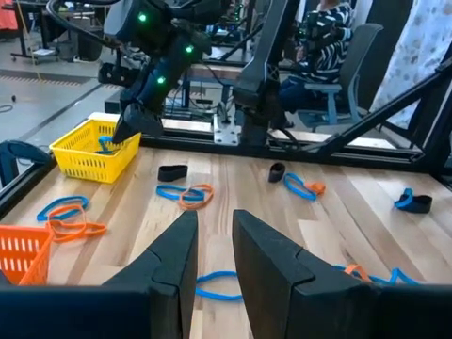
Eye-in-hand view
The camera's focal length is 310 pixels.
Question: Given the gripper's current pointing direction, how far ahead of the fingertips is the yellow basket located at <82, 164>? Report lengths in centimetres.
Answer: 36.4 cm

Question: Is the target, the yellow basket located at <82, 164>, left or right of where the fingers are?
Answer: Left

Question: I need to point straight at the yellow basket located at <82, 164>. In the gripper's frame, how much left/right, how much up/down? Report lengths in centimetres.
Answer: 18.4 cm to the left, 9.9 cm down

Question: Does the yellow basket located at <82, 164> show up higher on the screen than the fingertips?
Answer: Yes

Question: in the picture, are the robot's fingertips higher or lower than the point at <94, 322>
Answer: Higher

